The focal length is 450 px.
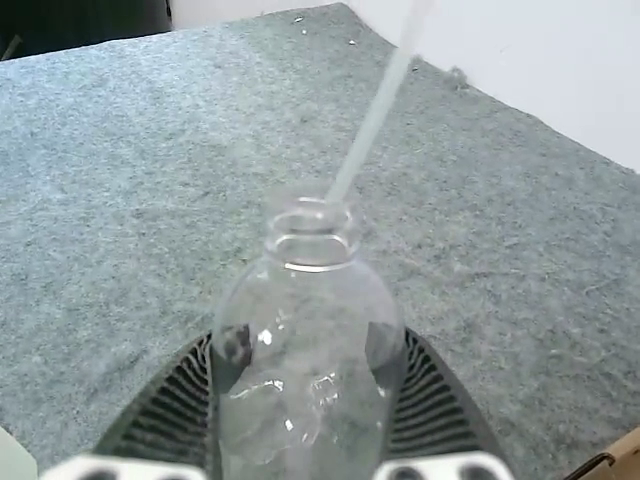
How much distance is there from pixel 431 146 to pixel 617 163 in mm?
165

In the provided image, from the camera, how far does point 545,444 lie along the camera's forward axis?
0.732 feet

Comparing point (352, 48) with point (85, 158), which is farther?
point (352, 48)

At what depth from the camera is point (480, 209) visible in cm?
33.1

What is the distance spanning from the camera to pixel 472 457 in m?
0.08

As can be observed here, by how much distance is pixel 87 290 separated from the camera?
0.26 metres

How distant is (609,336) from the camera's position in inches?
10.54

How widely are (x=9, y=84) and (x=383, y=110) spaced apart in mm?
337

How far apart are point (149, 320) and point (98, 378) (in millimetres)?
38

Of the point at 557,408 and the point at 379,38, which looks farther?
the point at 379,38

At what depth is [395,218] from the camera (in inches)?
12.54

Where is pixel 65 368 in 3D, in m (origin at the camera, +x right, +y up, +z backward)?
(-0.135, -0.065, -0.232)

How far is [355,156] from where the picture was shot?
363mm

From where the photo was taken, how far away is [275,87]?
42.0 centimetres

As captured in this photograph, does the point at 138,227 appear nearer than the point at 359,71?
Yes

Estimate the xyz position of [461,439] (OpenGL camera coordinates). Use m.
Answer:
(0.025, -0.037, -0.085)

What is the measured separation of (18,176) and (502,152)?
0.38 meters
